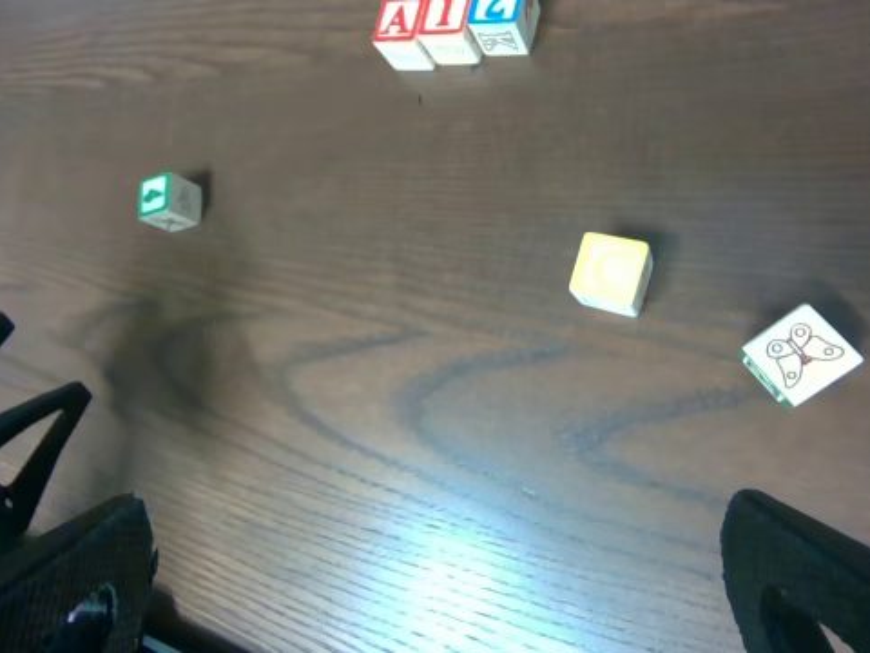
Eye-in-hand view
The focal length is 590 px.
A gripper closing on the white butterfly block @ [798, 356] needs an opening of about 3.2 cm.
In reality, the pale yellow block @ [611, 265] is 3.2 cm wide.
